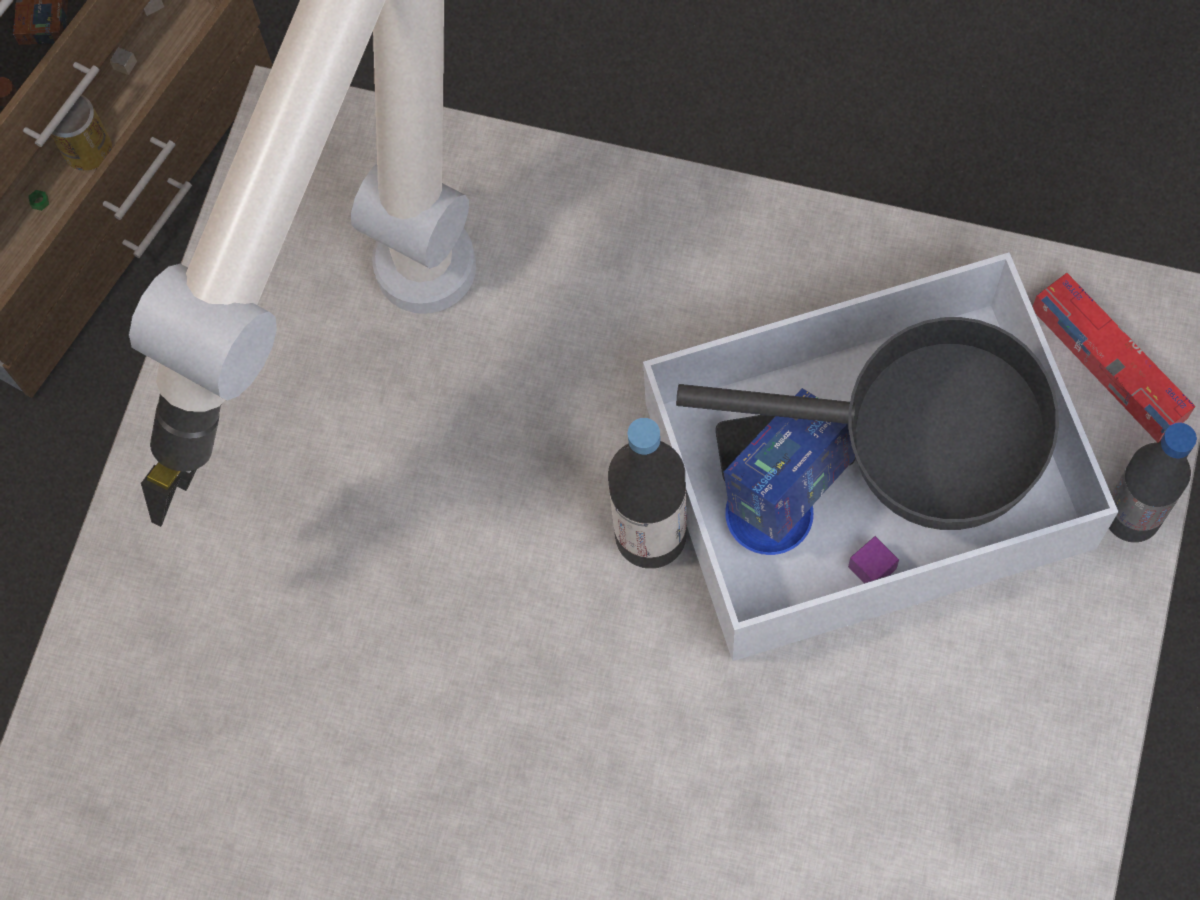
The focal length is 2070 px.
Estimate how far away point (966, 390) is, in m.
2.098
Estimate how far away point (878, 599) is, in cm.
208.3
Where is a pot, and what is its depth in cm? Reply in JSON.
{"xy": [934, 420], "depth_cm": 209.9}
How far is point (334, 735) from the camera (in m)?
2.128
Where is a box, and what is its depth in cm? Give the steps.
Position in the image: (1112, 356)
Opposite edges: (1093, 374), (1130, 339)
Size in the image = sqrt((1130 - 1093)^2 + (374 - 339)^2) = 51 px
Real size ≈ 5.4 cm
Depth = focal length * real size / size in the image = 2070 * 5.4 / 51 = 219.2 cm
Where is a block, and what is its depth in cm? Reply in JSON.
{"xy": [873, 561], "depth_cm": 212.7}
